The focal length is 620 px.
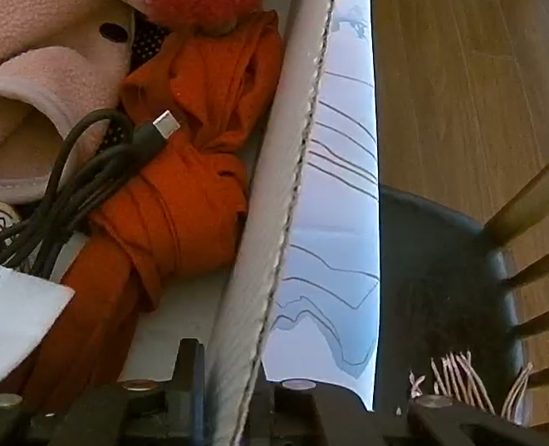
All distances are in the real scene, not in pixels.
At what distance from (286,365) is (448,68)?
1.09 m

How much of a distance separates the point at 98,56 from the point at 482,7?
1248mm

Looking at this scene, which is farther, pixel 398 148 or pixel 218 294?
pixel 398 148

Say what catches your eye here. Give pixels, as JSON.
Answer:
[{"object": "black cable", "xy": [89, 169]}]

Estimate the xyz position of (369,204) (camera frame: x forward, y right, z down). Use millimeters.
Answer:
(220, 34, -6)

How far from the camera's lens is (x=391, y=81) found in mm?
1125

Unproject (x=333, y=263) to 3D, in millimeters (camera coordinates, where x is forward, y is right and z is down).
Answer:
(206, 20, 14)

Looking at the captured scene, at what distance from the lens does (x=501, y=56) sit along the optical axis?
47.62 inches

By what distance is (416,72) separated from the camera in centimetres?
114.7

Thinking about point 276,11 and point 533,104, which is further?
point 533,104

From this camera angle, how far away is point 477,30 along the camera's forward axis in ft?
4.04

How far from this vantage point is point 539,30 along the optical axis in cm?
127.1

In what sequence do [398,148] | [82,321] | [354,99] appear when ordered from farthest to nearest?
1. [398,148]
2. [354,99]
3. [82,321]

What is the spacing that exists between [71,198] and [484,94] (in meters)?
1.11

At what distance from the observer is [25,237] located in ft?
0.57

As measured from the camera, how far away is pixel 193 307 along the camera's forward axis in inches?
7.91

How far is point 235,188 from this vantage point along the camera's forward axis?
203 mm

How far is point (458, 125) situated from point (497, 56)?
231 mm
